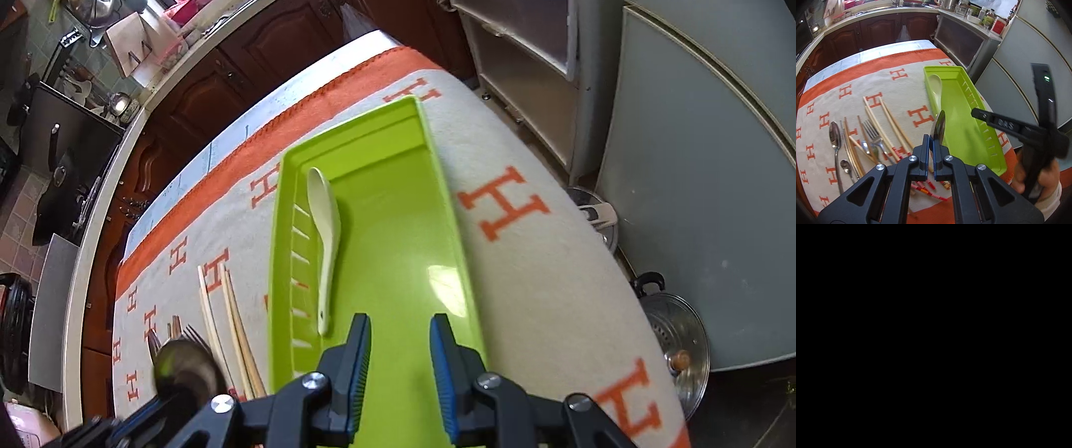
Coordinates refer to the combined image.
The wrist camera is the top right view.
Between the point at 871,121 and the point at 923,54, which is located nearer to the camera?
the point at 871,121

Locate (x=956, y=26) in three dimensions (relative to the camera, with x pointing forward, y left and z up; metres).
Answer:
(0.635, -0.200, 0.647)

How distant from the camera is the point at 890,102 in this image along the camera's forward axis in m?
0.242

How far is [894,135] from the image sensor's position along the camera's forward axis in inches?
8.08

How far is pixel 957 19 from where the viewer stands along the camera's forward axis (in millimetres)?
562

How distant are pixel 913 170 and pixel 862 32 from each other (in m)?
1.032

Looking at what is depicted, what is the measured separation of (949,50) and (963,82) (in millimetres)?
667

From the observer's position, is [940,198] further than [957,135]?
No

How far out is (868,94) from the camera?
24.3 centimetres

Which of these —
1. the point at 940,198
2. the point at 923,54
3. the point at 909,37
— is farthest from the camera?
the point at 909,37

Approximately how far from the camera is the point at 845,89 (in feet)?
0.772

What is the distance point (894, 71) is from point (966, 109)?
0.772ft

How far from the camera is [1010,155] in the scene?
0.217 m

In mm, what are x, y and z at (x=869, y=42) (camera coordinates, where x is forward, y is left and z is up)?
(708, 558, 595)

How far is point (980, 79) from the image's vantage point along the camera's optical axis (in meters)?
0.667

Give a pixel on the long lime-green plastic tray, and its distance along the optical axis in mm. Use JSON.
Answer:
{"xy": [970, 138], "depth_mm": 228}

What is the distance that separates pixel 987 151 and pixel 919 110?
0.191 meters

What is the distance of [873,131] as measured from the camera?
19.8 centimetres

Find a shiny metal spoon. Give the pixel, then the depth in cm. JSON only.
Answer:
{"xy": [938, 126], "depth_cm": 12.7}
